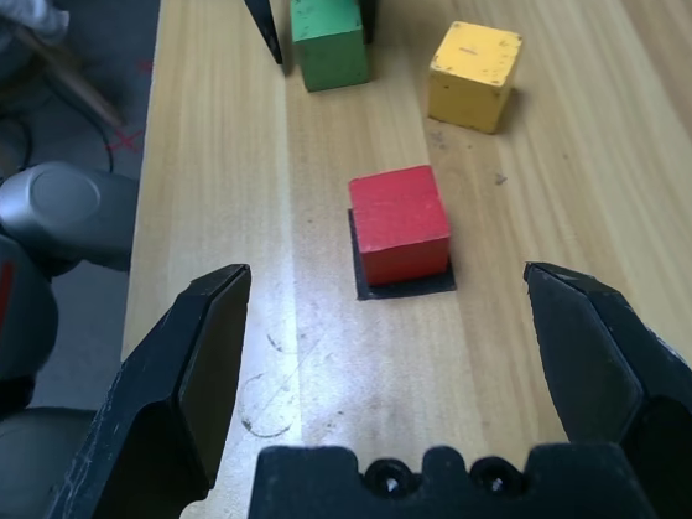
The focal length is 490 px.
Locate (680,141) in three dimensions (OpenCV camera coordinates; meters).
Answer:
(0.179, -0.063, 0.262)

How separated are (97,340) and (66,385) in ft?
0.360

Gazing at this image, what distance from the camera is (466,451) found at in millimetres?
206

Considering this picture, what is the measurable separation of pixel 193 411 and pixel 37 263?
0.438 m

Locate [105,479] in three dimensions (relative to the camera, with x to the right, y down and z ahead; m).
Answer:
(-0.033, 0.030, 0.066)

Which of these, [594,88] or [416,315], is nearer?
[416,315]

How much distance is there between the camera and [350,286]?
0.804ft

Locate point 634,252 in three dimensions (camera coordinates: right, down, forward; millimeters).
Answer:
(140, -4, 238)

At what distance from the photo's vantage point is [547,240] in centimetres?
24.5

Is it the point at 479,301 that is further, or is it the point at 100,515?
the point at 479,301

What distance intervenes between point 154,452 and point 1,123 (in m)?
1.686

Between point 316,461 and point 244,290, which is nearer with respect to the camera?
point 316,461

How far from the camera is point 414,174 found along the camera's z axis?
0.224 meters

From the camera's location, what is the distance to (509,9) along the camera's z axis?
31.7 cm

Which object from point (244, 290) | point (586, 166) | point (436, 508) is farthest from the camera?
point (586, 166)

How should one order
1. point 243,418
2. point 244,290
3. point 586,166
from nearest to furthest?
point 244,290
point 243,418
point 586,166

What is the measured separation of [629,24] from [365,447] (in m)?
0.295

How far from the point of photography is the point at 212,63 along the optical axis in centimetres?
32.2

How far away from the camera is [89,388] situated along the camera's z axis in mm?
1002

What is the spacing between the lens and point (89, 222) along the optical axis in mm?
445

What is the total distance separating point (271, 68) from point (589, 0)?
0.687ft

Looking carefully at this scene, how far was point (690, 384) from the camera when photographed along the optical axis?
0.256 feet
